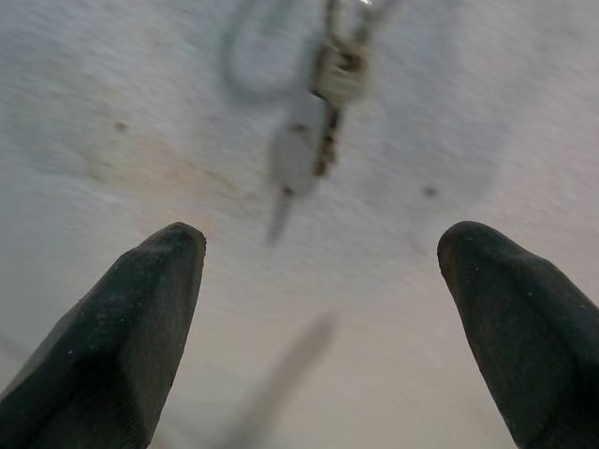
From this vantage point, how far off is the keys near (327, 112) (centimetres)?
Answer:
Depth: 11.6 cm.
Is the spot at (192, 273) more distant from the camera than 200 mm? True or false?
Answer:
False.
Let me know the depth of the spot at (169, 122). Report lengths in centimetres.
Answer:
Depth: 12.6 cm.
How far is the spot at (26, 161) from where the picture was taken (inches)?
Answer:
I'd estimate 5.7 in.
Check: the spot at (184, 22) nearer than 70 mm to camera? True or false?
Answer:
False.
